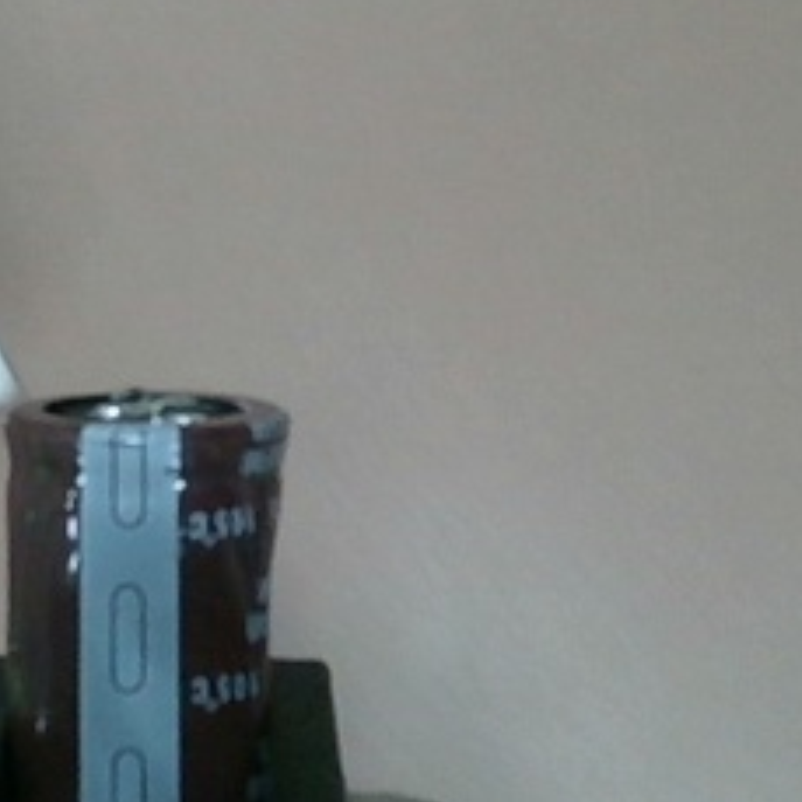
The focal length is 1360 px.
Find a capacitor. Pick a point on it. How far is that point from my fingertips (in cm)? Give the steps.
Where the fingertips would meet: at (146, 787), depth: about 16.4 cm
Capacitor: at (145, 495), depth: about 13.0 cm
Ahead = object depth - fingertip depth = 13.0 - 16.4 = -3.4 cm
Right of the fingertips: about 0.2 cm
Down from the fingertips: about -4.1 cm
Distance = sqrt(ahead^2 + right^2 + down^2) = sqrt((-3.4)^2 + 0.2^2 + (-4.1)^2) = 5.3 cm
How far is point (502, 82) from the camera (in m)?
0.275
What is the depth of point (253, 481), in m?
0.134
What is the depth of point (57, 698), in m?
0.133
